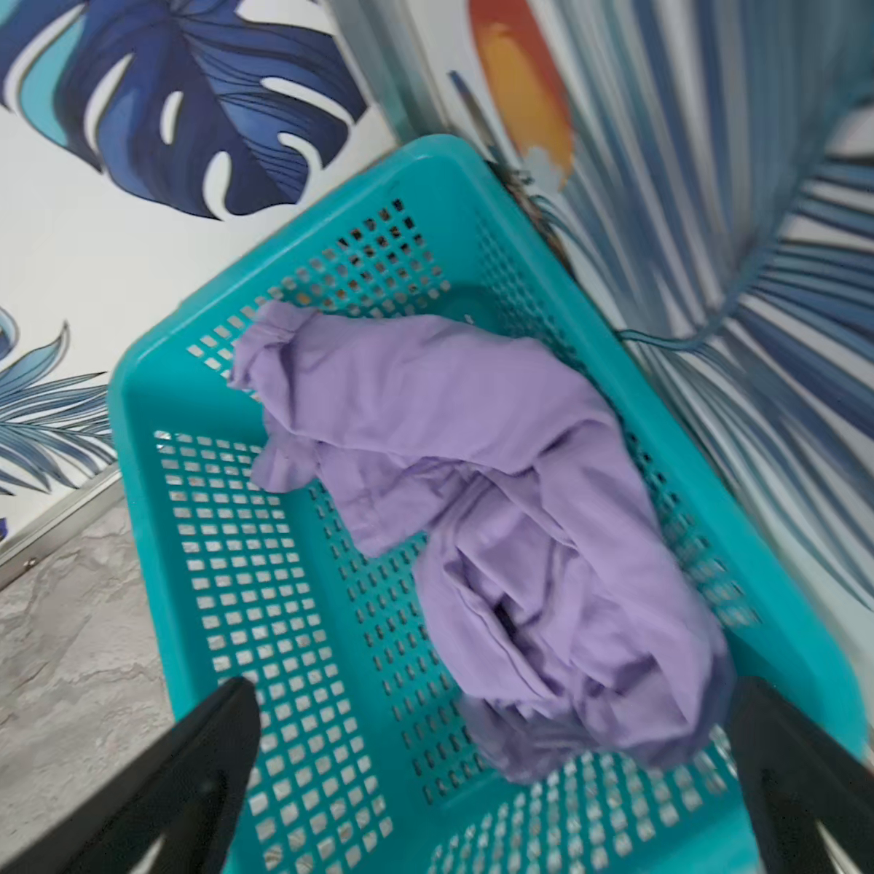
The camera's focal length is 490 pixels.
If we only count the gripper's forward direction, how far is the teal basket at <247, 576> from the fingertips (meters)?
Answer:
0.159m
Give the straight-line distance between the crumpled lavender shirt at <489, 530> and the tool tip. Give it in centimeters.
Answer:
15.8cm
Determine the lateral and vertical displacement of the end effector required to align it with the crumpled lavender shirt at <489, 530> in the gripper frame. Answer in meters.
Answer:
Left by 0.007m, down by 0.069m
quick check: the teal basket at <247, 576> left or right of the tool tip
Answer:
Left
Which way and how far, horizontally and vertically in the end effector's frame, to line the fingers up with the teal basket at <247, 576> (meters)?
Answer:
Left by 0.151m, down by 0.115m
